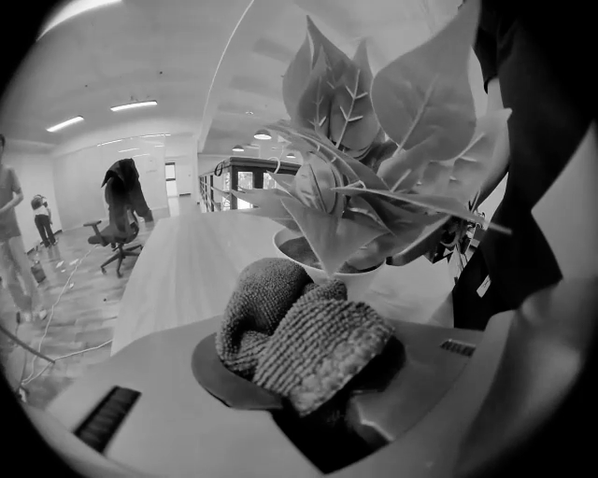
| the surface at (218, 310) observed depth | 6.4 inches |
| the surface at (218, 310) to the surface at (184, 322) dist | 1.8 inches |
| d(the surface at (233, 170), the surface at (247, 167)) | 3.2 inches |
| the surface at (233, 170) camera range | 26.5 inches |
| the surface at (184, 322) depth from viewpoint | 5.2 inches |
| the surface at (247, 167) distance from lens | 28.0 inches |
